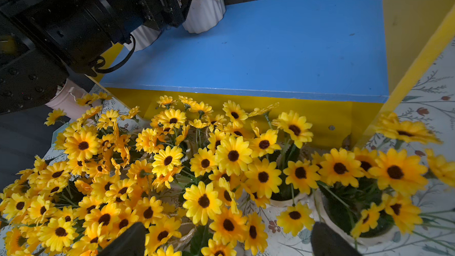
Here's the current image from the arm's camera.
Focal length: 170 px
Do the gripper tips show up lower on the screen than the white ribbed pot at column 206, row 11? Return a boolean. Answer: true
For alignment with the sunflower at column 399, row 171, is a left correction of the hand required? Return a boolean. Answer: false
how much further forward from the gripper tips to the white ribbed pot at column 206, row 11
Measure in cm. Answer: 30.5 centimeters
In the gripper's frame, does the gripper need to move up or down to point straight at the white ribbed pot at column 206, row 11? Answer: up
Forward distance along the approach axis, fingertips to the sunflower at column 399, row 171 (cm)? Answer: 5.5 centimeters
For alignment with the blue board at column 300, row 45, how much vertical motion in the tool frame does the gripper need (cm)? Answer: 8.5 centimeters up
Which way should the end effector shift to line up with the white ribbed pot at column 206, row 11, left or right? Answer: left
